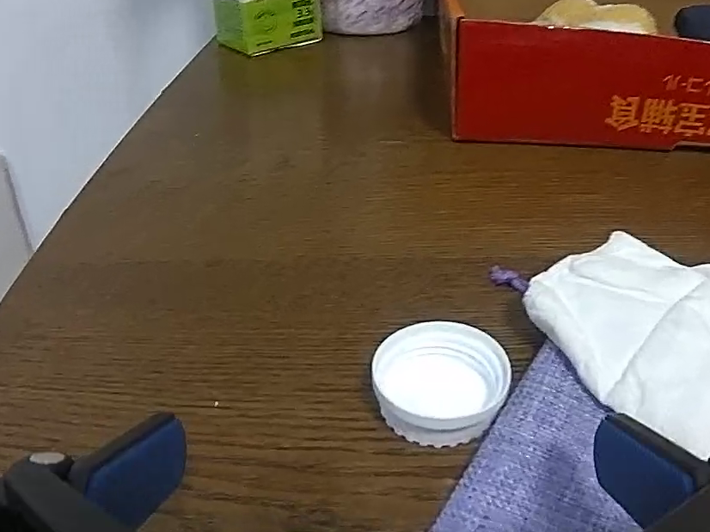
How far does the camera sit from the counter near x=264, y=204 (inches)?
12.0 inches

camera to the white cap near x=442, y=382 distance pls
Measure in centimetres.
19.1 centimetres

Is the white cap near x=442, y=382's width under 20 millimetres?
nope

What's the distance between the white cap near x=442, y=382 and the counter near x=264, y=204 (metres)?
0.152 metres

